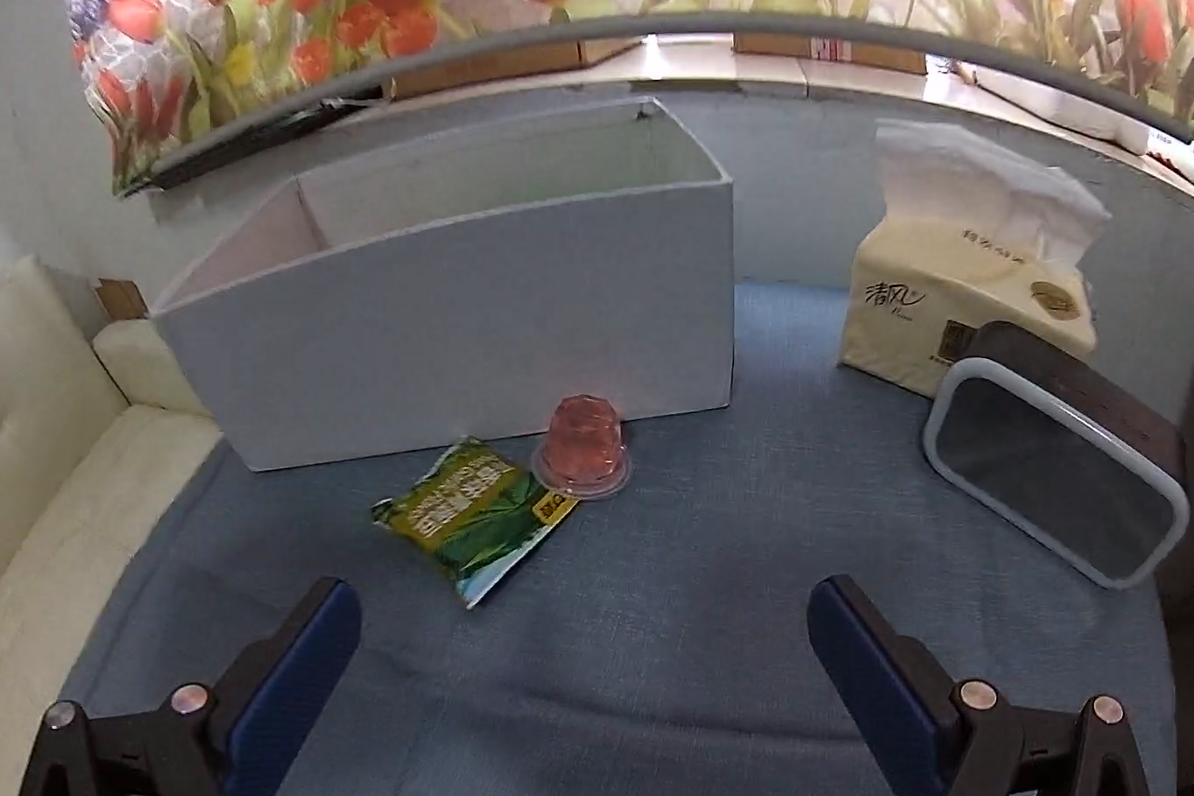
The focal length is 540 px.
Would a person carrying the tissue pack over to the pink jelly cup have to move it toward the right or the left side of the photo?
1. left
2. right
Answer:
1.
Toward the tissue pack: must the green snack packet shift left or right in the frame?
1. left
2. right
Answer:
2.
in the photo, does the green snack packet have to go down or up to get to the tissue pack?
1. down
2. up
Answer:
2.
Considering only width, is the pink jelly cup too wide to pass between fingers opened to 9 centimeters?
1. Yes
2. No
Answer:
2.
As the frame is displayed, does the pink jelly cup sit down or up from the tissue pack?
1. up
2. down
Answer:
2.
